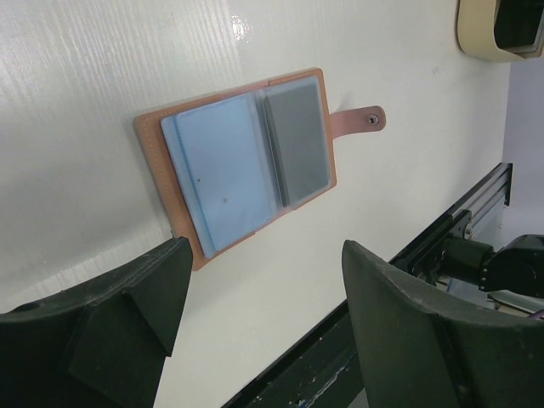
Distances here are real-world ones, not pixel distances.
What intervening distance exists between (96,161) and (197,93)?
72 millimetres

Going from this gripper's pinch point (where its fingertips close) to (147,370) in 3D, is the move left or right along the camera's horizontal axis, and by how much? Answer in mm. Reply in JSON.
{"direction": "left", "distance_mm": 34}

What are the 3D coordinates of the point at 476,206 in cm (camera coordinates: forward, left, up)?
(58.7, -35.7, 0.1)

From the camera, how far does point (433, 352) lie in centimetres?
6.1

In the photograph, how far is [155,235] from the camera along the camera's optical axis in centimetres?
20.6

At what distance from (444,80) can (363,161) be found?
18.8cm

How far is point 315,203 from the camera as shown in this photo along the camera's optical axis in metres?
0.300

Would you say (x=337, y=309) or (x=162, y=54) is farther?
(x=337, y=309)

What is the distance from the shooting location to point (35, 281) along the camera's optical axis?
16.8 centimetres

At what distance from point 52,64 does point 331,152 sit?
207mm

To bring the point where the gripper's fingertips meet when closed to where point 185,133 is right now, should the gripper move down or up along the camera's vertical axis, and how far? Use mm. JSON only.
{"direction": "up", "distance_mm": 60}

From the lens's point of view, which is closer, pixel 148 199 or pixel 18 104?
pixel 18 104

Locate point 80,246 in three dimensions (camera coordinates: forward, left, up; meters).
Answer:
(0.179, 0.106, -0.021)

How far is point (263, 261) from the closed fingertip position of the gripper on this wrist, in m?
0.125

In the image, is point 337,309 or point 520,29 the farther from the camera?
point 520,29

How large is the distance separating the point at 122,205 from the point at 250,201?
0.281 ft

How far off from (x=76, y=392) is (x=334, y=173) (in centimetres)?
26.4

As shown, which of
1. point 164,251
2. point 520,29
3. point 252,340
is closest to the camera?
point 164,251

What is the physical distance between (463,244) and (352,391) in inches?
10.21

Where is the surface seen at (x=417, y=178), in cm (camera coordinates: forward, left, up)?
(42.1, -18.0, 3.7)

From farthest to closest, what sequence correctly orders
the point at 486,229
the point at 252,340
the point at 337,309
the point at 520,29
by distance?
the point at 486,229, the point at 520,29, the point at 337,309, the point at 252,340

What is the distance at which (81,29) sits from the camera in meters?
0.161

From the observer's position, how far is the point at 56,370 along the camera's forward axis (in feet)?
0.202

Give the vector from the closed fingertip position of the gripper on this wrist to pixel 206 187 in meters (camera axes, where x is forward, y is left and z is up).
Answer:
(0.064, 0.040, 0.029)

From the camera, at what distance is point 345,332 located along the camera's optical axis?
375 mm

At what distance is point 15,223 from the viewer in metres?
0.158

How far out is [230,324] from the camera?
26.0cm
